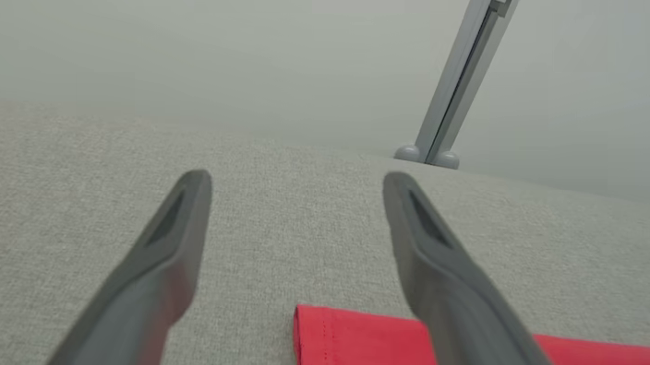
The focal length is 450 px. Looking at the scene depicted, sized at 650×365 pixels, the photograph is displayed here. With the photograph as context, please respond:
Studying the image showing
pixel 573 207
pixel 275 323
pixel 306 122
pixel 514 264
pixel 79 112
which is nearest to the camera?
pixel 275 323

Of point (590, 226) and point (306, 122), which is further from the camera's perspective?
point (306, 122)

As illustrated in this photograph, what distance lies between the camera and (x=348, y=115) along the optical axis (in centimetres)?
70.7

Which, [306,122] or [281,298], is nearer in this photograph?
[281,298]

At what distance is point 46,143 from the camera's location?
0.33 metres

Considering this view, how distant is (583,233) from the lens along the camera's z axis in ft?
1.25

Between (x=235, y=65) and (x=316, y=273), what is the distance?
1.522 ft

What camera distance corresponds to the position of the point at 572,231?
0.38m

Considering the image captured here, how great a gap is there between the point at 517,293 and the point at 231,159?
22.6 centimetres

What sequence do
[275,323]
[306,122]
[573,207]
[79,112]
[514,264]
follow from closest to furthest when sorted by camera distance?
[275,323] → [514,264] → [79,112] → [573,207] → [306,122]

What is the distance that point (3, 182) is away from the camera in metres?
0.28

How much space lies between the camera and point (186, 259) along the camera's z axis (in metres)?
0.08

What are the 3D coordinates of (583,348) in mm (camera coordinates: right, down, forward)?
(137, 88, 247)

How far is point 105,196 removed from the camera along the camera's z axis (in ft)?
0.95

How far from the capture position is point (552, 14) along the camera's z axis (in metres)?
0.63

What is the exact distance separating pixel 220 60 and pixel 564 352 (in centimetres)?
56.2

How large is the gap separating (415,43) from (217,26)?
0.928 feet

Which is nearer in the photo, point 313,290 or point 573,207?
point 313,290

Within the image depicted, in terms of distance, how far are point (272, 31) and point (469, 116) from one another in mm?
334

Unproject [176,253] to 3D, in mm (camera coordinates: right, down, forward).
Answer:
(-25, 12, 77)

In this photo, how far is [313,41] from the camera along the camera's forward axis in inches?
25.07

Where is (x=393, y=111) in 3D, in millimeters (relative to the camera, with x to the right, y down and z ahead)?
(107, -111, 707)

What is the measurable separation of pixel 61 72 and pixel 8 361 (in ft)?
1.92
